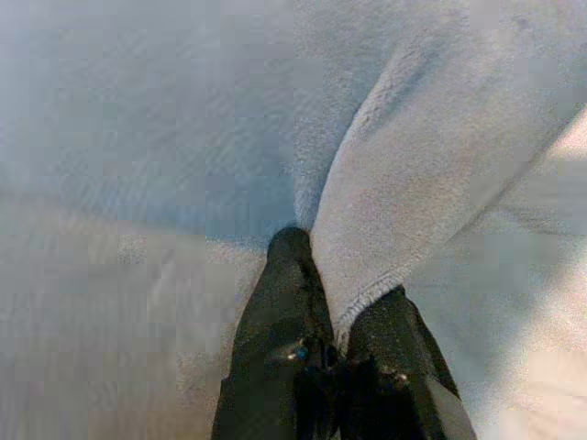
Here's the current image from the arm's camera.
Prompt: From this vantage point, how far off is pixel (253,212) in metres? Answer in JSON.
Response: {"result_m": 0.095}

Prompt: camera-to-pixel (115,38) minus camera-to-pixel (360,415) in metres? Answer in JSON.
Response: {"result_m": 0.022}

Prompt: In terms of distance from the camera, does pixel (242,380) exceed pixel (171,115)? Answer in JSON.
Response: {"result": false}

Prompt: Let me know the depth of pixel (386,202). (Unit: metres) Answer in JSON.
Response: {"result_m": 0.074}

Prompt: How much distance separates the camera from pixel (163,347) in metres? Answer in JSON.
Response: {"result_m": 0.075}

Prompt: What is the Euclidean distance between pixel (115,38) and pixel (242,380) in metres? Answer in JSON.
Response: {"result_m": 0.078}

